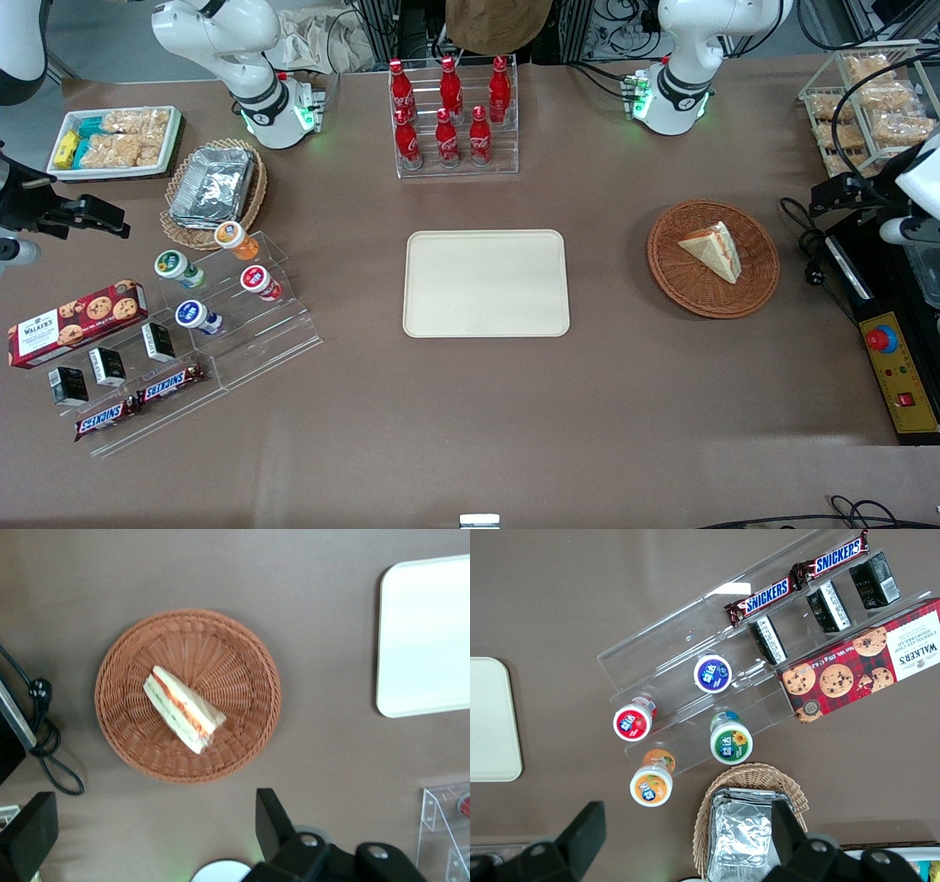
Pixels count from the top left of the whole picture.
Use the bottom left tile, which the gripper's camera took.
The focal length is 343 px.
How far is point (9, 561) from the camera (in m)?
0.517
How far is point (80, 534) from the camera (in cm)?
51.1
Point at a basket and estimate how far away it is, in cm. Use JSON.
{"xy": [123, 729], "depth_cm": 57.4}
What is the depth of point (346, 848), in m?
0.704
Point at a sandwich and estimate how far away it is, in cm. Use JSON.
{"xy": [182, 709], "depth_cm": 50.2}
